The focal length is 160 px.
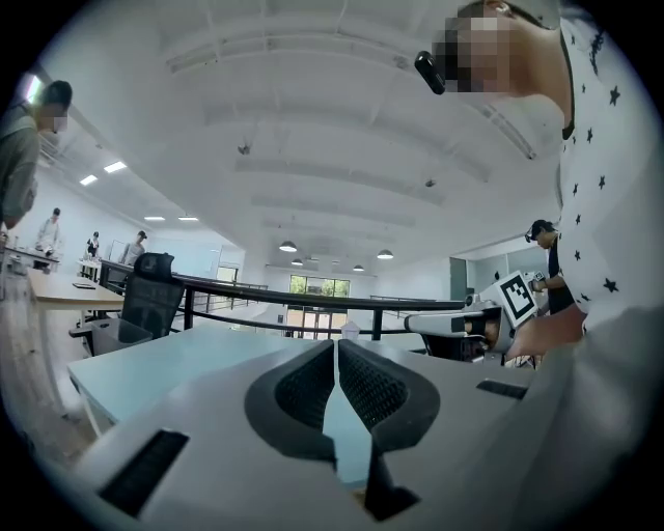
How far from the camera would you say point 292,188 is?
3860mm

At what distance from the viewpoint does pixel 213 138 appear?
1.98m

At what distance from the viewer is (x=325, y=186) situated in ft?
12.18

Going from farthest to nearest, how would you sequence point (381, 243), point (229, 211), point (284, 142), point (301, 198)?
point (381, 243) → point (301, 198) → point (229, 211) → point (284, 142)

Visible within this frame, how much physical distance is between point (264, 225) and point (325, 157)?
362.0 cm

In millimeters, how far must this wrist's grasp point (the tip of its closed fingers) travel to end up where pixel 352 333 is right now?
512

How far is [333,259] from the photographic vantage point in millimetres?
6824

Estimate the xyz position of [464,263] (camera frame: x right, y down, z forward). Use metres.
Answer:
(4.159, 0.040, 4.130)

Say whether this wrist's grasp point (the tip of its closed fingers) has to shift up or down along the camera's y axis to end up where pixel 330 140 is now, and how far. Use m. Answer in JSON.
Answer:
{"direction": "up", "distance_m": 2.279}

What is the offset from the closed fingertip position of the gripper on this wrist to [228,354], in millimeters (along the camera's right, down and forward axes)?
(-434, 322, 408)

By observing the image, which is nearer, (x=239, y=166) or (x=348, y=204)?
(x=239, y=166)

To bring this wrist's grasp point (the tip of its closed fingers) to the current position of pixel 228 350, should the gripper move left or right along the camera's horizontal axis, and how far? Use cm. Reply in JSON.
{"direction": "left", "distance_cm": 46.2}

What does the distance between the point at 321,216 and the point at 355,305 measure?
4.27 meters

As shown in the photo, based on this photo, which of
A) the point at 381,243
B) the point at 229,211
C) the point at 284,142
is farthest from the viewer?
the point at 381,243

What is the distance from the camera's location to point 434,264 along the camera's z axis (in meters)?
4.48

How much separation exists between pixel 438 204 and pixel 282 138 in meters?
4.13

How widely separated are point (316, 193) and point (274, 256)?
3.75 m

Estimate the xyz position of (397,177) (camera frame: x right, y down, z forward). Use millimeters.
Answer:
(1471, -1935, 3166)

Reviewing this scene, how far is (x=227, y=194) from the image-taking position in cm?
311.8

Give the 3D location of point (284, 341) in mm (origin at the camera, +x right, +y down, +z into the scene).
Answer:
(-272, 446, 807)

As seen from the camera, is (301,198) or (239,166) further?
(301,198)

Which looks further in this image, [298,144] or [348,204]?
[348,204]

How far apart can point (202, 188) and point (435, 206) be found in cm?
554.3

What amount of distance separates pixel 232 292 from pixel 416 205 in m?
4.63

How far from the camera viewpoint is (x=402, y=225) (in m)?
4.74

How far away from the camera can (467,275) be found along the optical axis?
13.258 ft

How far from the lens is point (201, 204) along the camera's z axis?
2.41 m
